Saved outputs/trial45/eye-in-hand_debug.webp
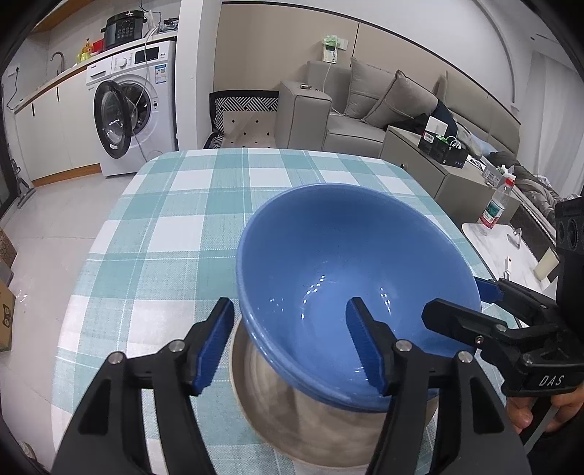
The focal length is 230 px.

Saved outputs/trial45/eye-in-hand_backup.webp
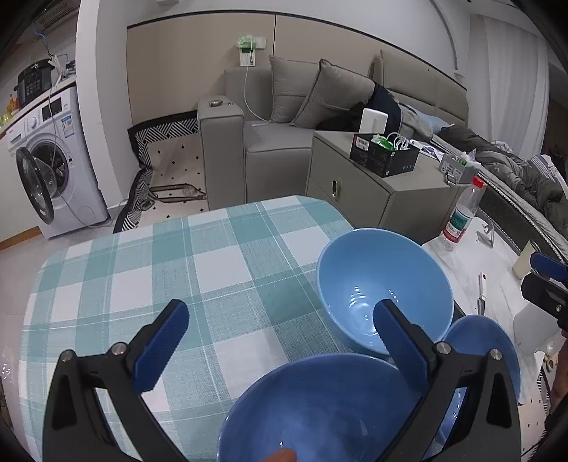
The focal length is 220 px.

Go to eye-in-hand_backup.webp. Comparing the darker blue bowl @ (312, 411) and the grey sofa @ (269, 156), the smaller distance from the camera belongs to the darker blue bowl.
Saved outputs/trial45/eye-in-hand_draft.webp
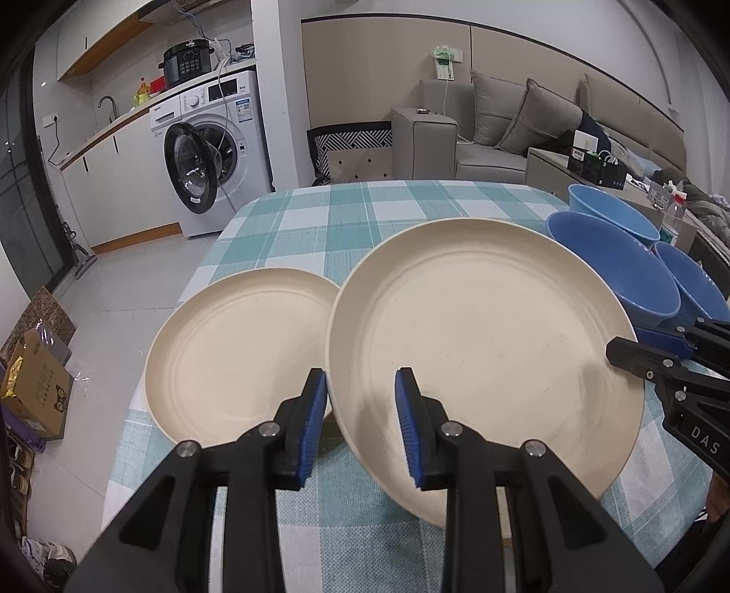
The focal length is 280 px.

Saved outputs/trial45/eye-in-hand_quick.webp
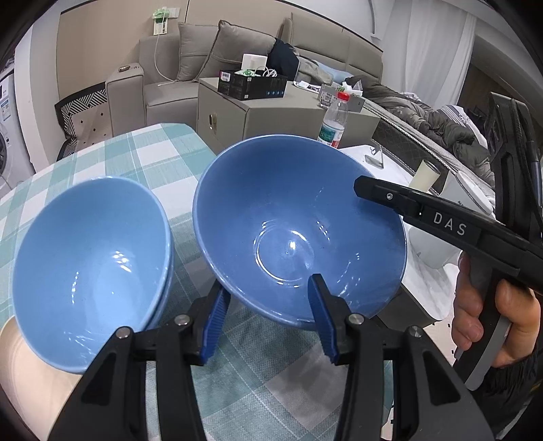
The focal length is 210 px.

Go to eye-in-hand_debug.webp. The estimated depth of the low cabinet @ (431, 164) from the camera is 61cm.
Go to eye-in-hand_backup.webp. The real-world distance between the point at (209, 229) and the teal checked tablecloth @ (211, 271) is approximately 9cm.
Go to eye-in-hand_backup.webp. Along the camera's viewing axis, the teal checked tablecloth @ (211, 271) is 31cm out.
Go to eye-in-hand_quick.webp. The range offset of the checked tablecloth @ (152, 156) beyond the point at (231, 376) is 18cm.
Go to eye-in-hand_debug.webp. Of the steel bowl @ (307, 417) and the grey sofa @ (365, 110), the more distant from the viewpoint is the grey sofa.
